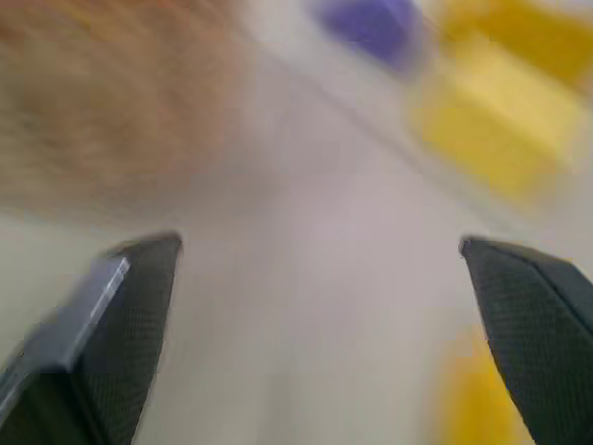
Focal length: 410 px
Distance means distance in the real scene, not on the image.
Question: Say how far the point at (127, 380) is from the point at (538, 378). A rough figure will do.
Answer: 3 inches.

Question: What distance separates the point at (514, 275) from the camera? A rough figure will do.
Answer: 3 inches.

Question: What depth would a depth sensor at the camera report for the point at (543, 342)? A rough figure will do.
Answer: 3 inches.

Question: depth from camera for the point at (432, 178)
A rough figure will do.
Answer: 10 inches.

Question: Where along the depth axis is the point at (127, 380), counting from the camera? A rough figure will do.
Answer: 3 inches.

